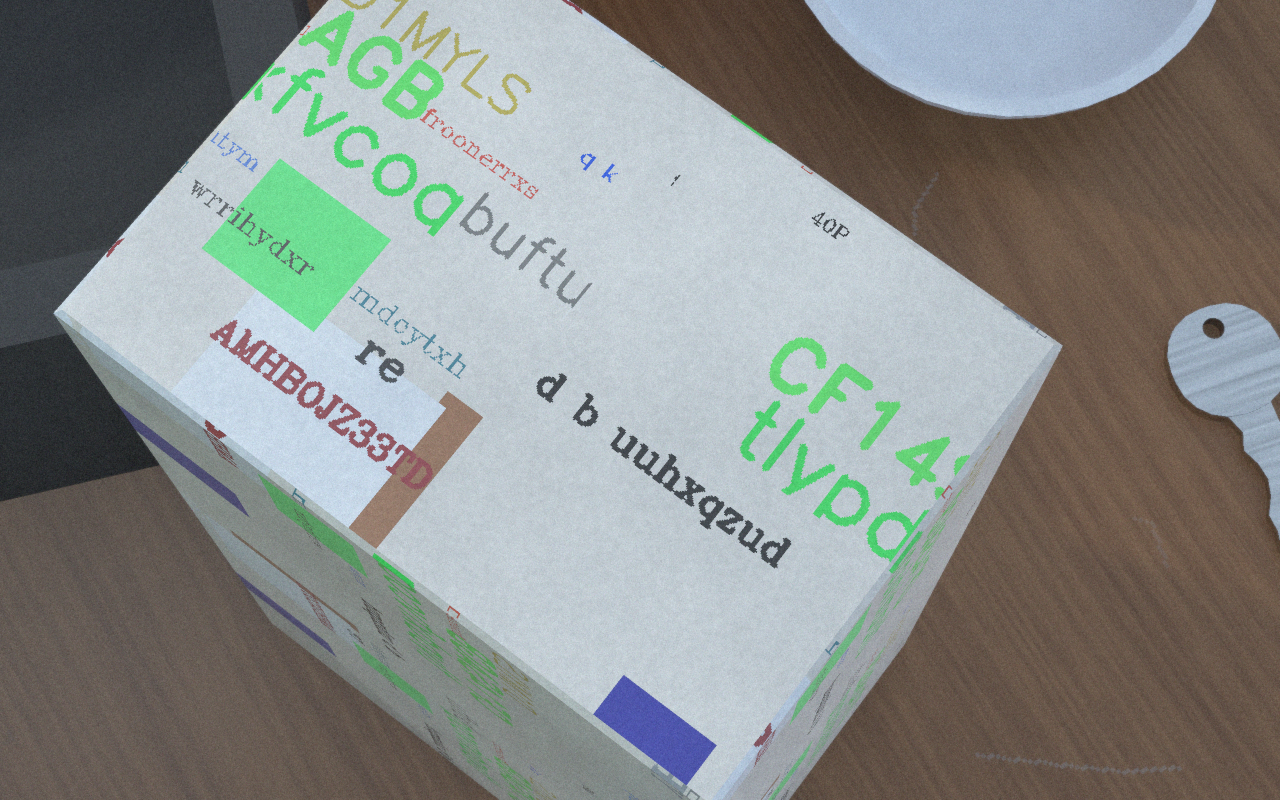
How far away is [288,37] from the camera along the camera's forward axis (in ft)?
1.257

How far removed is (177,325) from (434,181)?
0.106ft

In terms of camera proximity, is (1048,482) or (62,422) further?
(1048,482)

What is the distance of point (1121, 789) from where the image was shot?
42.4 centimetres

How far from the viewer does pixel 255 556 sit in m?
0.350

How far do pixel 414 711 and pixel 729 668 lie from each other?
0.456 ft

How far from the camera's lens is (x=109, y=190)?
0.453 metres

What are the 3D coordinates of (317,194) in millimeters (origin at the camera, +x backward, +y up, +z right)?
(-274, 23, -36)

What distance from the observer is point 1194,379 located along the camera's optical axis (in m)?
0.442

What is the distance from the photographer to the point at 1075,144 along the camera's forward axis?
0.459 metres

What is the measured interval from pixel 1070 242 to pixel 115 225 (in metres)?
0.175

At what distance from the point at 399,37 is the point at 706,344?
0.050 metres

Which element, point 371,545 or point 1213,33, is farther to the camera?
point 1213,33

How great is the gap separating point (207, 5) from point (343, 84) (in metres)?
0.196

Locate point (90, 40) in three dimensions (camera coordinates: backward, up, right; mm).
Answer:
(-462, 67, -103)

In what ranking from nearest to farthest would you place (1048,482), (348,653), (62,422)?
(348,653)
(62,422)
(1048,482)

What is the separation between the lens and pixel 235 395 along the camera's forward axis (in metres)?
0.267

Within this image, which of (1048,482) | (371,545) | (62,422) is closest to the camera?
(371,545)

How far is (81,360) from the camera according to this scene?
38.2 centimetres

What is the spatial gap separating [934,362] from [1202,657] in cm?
18.2

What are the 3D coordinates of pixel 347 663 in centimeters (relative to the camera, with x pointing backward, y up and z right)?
(-39.7, -4.2, -4.7)

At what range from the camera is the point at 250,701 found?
429mm

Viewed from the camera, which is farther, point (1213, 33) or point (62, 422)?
point (1213, 33)
